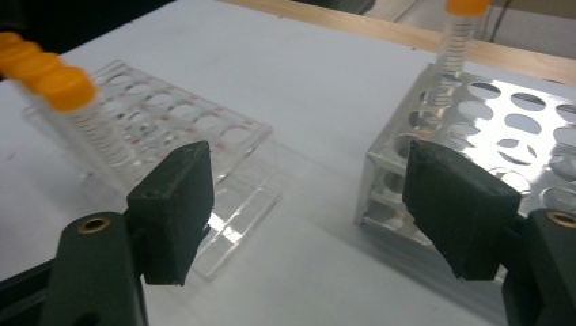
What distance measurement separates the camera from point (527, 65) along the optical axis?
359 millimetres

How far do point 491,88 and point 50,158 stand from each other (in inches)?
14.22

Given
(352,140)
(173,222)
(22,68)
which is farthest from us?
(352,140)

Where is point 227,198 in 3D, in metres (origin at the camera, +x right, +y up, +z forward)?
(-0.047, -0.028, 0.230)

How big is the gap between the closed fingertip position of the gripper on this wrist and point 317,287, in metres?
0.101

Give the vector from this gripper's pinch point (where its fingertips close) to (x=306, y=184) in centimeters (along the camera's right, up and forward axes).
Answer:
(0.6, -1.0, 12.4)

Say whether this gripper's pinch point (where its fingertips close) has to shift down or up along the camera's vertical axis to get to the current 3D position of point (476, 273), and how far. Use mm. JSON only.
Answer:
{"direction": "down", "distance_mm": 22}

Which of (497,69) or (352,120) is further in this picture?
(497,69)

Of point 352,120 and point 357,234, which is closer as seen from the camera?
point 357,234

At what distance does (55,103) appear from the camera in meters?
0.129

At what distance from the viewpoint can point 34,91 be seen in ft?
0.461

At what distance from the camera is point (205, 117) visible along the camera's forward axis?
0.616 ft

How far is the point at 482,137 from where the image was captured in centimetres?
15.7

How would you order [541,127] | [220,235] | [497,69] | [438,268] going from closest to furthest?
1. [541,127]
2. [438,268]
3. [220,235]
4. [497,69]

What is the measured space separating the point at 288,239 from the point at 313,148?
8.9 cm

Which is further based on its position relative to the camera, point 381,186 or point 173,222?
point 381,186

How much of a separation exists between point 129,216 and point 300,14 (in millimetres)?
497

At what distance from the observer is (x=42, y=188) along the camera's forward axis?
0.249 meters

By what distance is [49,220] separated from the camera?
227 millimetres

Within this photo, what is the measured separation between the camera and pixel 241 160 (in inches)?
6.43

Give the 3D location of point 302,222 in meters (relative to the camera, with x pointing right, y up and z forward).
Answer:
(0.011, -0.043, 0.214)

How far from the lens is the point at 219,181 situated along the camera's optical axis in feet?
0.505

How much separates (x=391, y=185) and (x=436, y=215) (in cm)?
8.2

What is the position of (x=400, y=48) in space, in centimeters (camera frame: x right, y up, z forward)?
(13.8, 14.1, 36.1)

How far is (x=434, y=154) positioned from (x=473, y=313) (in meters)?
0.135

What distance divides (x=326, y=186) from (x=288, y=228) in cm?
4.7

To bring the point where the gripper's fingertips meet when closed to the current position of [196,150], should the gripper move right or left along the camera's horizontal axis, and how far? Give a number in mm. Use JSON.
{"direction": "left", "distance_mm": 37}
